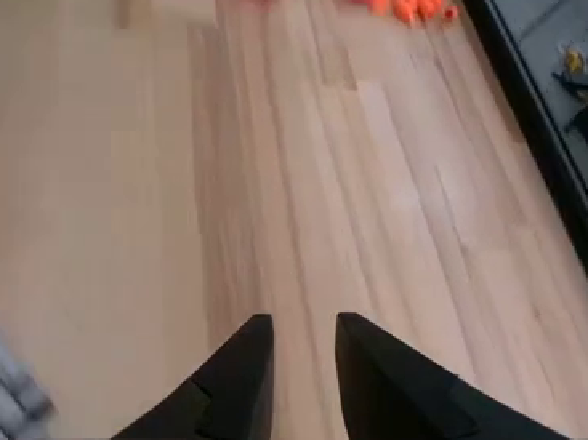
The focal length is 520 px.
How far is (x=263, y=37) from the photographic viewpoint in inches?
13.30

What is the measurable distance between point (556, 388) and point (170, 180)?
0.790ft

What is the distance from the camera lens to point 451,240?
319 mm

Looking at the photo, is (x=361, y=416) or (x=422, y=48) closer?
(x=361, y=416)

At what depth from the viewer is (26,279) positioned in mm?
194

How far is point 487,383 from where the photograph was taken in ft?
0.898

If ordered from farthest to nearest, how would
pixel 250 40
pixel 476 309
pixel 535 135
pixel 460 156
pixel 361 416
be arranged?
1. pixel 535 135
2. pixel 460 156
3. pixel 250 40
4. pixel 476 309
5. pixel 361 416

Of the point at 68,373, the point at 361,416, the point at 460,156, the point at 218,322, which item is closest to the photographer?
the point at 361,416

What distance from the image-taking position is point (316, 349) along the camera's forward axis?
9.35 inches

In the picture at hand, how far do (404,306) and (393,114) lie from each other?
0.469 ft

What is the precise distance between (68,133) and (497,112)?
324 mm

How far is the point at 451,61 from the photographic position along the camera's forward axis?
43.0cm

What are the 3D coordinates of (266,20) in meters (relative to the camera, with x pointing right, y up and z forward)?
(-0.019, 0.132, 0.350)

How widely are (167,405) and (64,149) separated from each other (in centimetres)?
19.5

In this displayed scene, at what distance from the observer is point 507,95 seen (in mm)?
437

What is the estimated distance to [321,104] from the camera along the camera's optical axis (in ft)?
1.078

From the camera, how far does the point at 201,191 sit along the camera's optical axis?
0.834 feet

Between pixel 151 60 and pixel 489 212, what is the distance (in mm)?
232

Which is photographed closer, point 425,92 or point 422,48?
point 425,92

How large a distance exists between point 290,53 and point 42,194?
19.1 centimetres

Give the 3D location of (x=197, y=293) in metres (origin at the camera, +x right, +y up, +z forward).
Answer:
(-0.042, -0.032, 0.225)

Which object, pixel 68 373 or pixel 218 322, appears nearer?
pixel 68 373

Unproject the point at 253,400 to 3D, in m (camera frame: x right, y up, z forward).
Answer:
(-0.005, -0.024, 0.068)
